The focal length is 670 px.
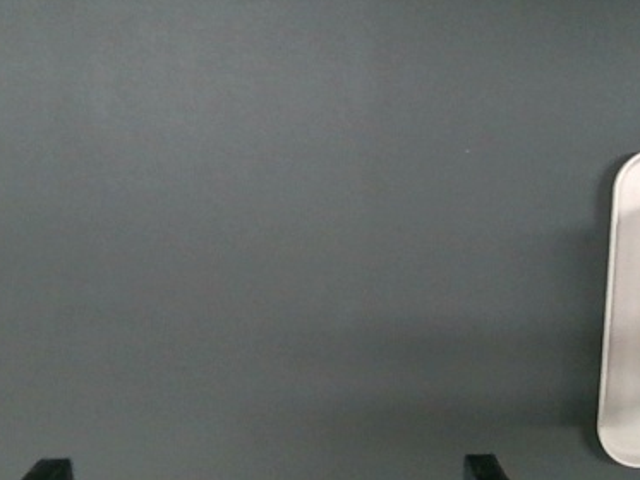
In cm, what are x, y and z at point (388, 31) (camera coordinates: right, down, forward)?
(4.7, -14.3, 45.8)

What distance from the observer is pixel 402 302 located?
495 millimetres

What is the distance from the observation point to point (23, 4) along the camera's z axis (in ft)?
1.47

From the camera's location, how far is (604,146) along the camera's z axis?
48.1cm

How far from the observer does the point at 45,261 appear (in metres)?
0.47

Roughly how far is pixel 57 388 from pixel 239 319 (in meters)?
0.15

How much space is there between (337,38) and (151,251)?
0.650 feet

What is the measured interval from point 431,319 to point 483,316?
39 mm

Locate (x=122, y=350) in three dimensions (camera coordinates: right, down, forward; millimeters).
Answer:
(-146, 82, 488)

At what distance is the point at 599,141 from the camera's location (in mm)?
480

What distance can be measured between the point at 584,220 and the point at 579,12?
14.7 cm

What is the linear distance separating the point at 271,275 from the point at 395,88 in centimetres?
15.9

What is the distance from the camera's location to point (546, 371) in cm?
51.3

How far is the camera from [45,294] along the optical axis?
0.48 m

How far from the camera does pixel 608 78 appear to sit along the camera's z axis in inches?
18.62

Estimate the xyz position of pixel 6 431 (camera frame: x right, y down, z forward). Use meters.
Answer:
(-0.236, 0.144, 0.494)

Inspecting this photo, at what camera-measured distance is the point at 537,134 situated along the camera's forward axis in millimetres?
478

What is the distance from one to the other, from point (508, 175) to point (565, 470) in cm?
23.8
